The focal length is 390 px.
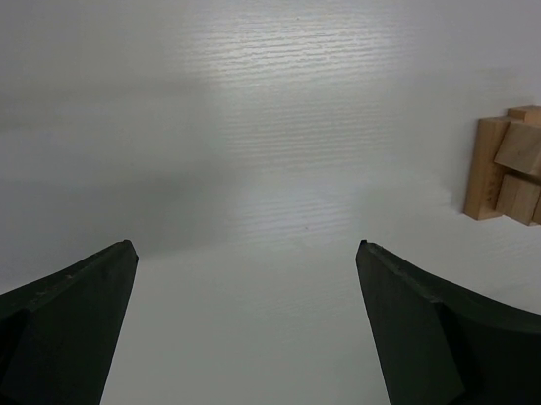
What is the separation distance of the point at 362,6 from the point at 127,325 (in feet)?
0.808

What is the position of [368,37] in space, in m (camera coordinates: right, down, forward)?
(0.058, -0.097, 0.228)

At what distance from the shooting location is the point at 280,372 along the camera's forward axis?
0.310 meters

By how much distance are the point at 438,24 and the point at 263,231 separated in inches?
6.68

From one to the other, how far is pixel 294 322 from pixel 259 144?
0.469 ft

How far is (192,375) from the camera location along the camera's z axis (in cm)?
28.5

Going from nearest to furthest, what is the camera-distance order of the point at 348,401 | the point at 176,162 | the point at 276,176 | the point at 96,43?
the point at 96,43 → the point at 176,162 → the point at 276,176 → the point at 348,401

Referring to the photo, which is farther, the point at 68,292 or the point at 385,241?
the point at 385,241

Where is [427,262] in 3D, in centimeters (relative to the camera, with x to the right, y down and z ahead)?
(12.6, 4.9, 31.2)

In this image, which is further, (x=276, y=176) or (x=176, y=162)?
(x=276, y=176)

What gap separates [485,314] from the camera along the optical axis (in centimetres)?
7.6

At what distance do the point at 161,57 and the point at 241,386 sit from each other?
9.75 inches

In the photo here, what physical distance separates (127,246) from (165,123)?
0.305 ft

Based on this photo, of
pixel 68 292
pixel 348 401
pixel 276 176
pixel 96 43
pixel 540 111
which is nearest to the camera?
pixel 68 292

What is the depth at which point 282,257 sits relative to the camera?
268 millimetres

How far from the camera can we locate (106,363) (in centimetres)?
12.0

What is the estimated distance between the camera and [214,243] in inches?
9.79

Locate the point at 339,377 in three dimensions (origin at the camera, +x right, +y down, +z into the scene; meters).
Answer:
(0.060, 0.152, 0.334)

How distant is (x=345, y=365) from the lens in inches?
12.98

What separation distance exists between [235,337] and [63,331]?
0.666ft

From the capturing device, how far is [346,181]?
0.261 m

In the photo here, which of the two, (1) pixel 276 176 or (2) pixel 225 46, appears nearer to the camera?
(2) pixel 225 46

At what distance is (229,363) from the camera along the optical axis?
0.291 m
